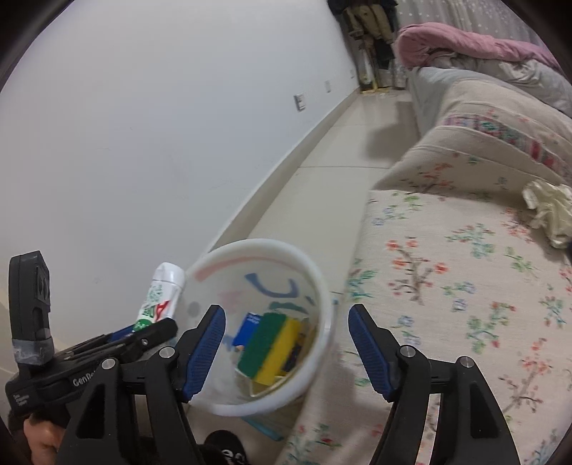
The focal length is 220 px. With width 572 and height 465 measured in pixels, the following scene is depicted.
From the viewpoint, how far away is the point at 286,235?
27.65 inches

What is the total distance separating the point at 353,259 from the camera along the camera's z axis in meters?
0.185

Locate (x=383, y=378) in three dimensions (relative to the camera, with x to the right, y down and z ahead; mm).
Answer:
(35, 46, 65)

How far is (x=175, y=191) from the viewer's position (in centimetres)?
50.8

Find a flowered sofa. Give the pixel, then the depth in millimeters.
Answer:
(447, 286), 131 millimeters

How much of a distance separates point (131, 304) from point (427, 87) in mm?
876

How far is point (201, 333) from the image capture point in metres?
0.085

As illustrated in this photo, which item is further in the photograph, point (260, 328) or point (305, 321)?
point (305, 321)

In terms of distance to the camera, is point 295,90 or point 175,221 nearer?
point 175,221

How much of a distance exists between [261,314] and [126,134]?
0.492 metres

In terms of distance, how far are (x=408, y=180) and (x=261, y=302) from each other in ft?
0.869

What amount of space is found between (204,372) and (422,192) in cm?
24.1

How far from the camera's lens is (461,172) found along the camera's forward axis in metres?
0.162

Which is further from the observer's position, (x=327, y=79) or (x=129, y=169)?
(x=327, y=79)

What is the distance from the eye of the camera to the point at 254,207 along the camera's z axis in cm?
77.2

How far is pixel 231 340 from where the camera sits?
321 mm

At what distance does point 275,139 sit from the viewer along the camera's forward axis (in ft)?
2.692

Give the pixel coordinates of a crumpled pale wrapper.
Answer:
[548, 211]

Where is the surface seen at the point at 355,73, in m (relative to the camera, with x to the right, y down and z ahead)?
(0.741, -1.935, 1.725)
